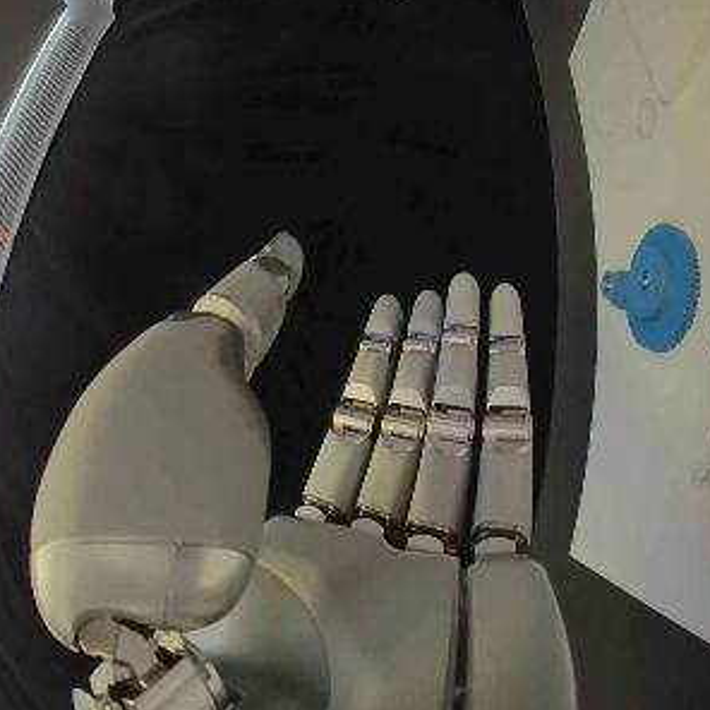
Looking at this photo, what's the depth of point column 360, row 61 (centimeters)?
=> 73.3 cm
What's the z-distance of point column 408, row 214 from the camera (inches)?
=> 25.6 in
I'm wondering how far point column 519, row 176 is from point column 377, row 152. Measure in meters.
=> 0.311 m
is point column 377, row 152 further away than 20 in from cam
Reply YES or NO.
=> YES
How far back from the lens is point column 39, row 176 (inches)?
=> 35.3 in
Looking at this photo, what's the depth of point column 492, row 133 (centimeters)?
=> 65.0 cm
